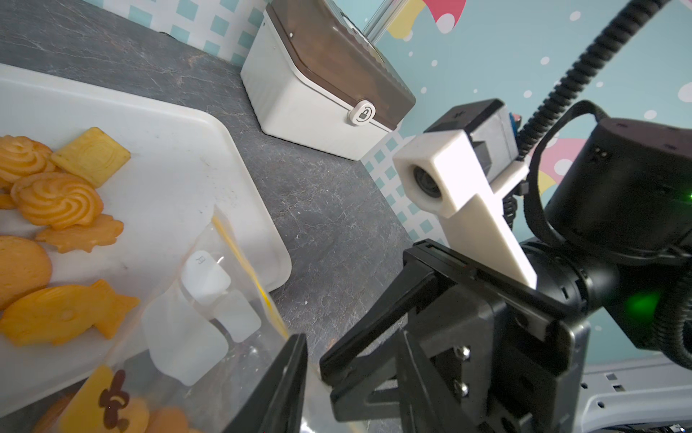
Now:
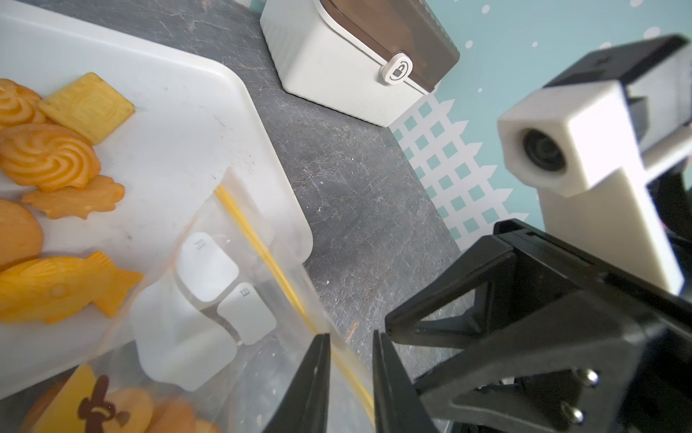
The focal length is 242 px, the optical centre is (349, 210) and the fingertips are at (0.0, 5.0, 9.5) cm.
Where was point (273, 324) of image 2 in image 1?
[258, 324]
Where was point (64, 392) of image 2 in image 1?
[82, 392]
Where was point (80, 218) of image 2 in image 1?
[85, 251]
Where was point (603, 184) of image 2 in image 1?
[467, 206]
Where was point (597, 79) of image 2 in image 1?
[453, 128]
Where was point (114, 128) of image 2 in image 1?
[113, 173]
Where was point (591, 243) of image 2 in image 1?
[476, 252]
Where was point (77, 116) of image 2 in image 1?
[82, 164]
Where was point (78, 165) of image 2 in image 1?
[86, 206]
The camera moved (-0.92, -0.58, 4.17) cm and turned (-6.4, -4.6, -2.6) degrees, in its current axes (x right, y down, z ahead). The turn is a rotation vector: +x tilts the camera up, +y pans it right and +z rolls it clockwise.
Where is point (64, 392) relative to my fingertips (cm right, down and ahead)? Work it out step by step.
In image 1: (82, 392)
Lens distortion: small
Without the rotation = (82, 392) rotated by (6.4, 4.6, 2.6) degrees = (131, 331)
Parallax in x = 131 - 64 = 67 px
Pixels from centre = 131 - 349 = -218 px
Depth = (focal length * move right - pixels from centre * move ahead) / parallax = (242 * (-0.92) - (-218) * 4.17) / 67 = (-222.64 - (-909.06)) / 67 = 686.42 / 67 = 10.2 cm
Right of the camera: about -12.0 cm
Down from the camera: about 7.2 cm
From the fingertips = (right, down, depth) - fingertips = (-12.0, 7.2, 10.2) - (0.0, 5.0, 9.5) = (-12.0, 2.2, 0.7) cm
Is that point where the fingertips would close? no
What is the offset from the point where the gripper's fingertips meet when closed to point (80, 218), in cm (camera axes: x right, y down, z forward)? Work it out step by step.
In image 1: (85, 251)
Lens distortion: small
Without the rotation = (85, 251) rotated by (6.4, 4.6, 2.6) degrees = (125, 211)
Parallax in x = 125 - 80 = 45 px
Pixels from centre = 125 - 349 = -224 px
Depth = (focal length * move right - pixels from centre * move ahead) / parallax = (242 * (-0.92) - (-224) * 4.17) / 45 = (-222.64 - (-934.08)) / 45 = 711.44 / 45 = 15.8 cm
Right of the camera = (x - centre x) * depth / focal length = (80 - 349) * 15.8 / 242 = -17.6 cm
Down from the camera = (y - centre y) * depth / focal length = (218 - 210) * 15.8 / 242 = 0.5 cm
From the fingertips = (right, down, depth) - fingertips = (-17.6, 0.5, 15.8) - (0.0, 5.0, 9.5) = (-17.6, -4.5, 6.3) cm
Is that point where the fingertips would close? no
